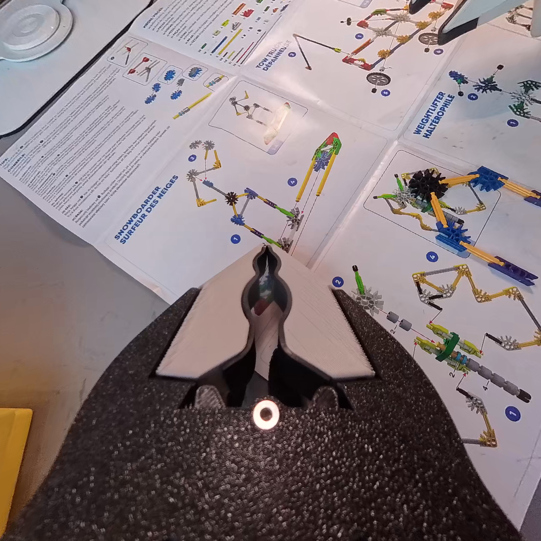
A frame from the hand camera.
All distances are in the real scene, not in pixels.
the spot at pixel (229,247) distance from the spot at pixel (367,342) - 0.110 m.
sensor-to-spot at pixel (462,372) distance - 0.123 m.
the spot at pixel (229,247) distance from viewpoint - 0.157 m.
